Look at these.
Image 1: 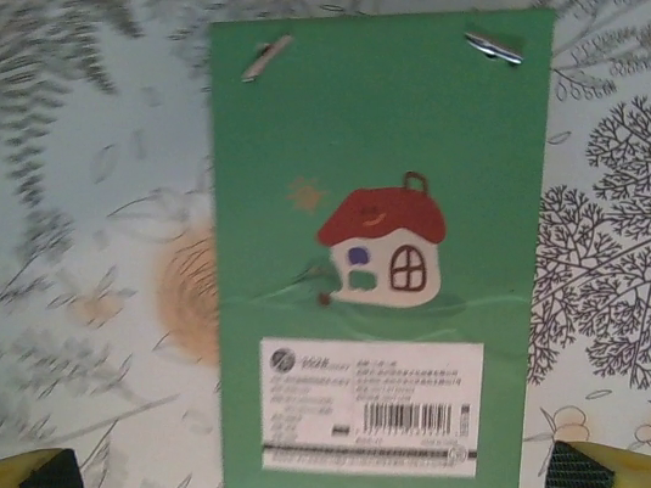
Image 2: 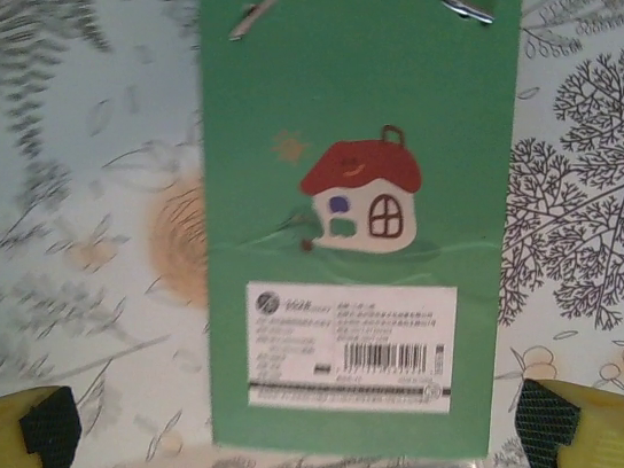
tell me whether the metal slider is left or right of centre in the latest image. right
